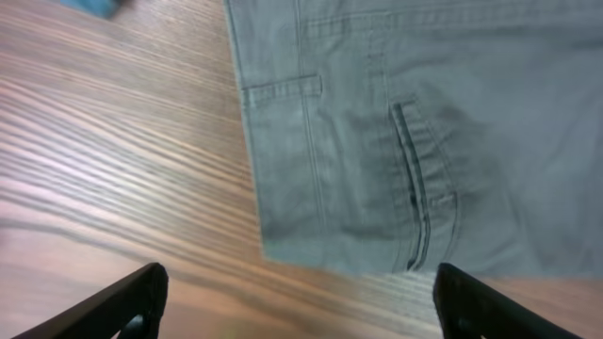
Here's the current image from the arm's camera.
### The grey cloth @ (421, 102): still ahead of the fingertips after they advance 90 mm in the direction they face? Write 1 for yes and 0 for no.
1

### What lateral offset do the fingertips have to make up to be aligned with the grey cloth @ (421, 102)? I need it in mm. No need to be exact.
right: 88 mm

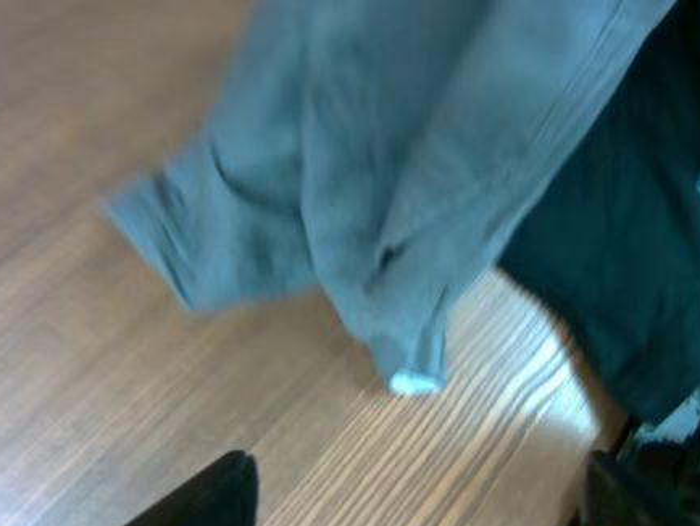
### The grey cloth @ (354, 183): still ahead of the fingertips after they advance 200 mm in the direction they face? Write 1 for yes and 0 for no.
1

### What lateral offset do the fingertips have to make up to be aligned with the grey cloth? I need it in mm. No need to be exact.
left: 57 mm

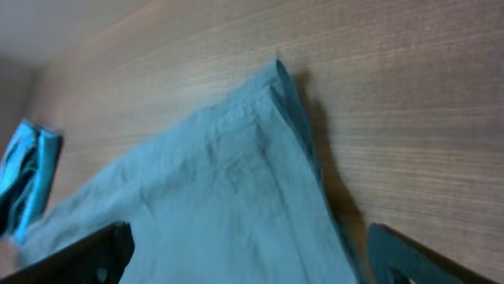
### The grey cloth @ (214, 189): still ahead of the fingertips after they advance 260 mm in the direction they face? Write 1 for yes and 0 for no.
0

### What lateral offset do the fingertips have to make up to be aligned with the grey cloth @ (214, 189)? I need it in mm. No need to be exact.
left: 33 mm

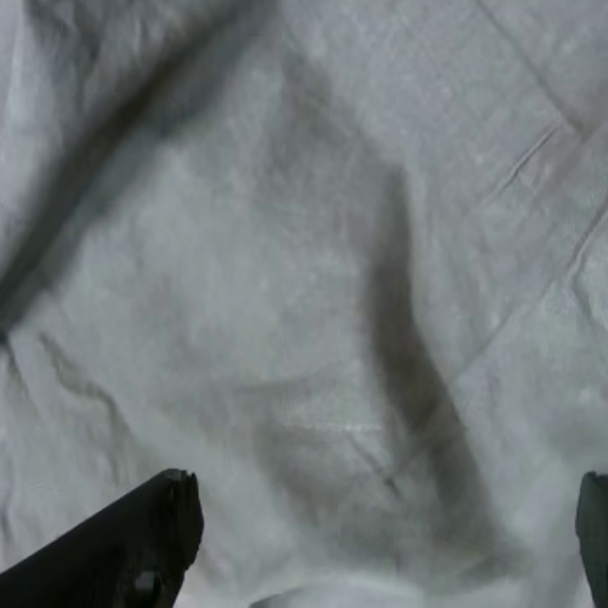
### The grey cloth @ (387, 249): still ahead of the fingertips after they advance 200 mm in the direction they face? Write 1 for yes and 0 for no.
0

